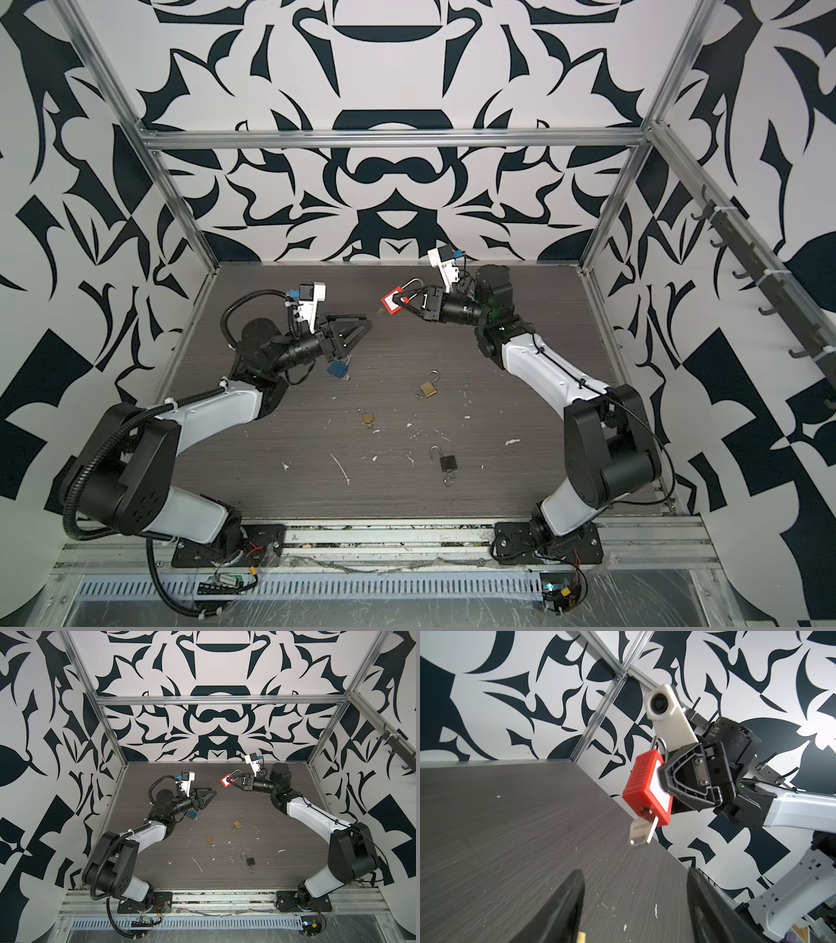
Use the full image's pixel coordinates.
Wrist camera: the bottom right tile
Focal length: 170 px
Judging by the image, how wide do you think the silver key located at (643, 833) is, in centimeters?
1.7 centimeters

